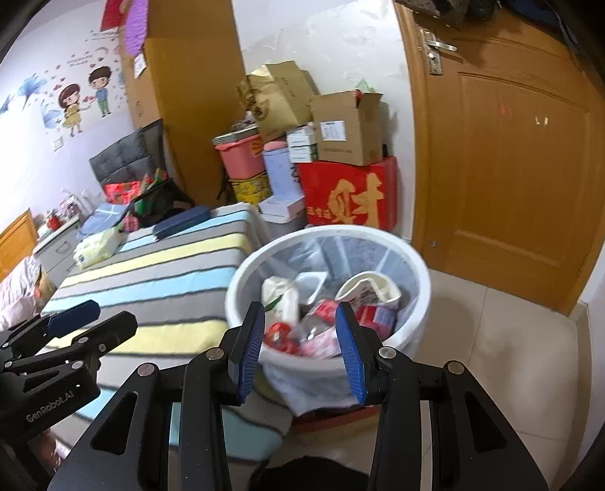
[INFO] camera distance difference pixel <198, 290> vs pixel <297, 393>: 3.0 inches
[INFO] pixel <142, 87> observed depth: 32.0 inches
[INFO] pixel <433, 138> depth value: 25.7 inches
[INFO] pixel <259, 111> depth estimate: 32.8 inches
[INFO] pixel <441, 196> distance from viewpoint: 29.2 inches
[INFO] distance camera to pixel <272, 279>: 12.5 inches
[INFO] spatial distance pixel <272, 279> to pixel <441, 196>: 28.8 inches
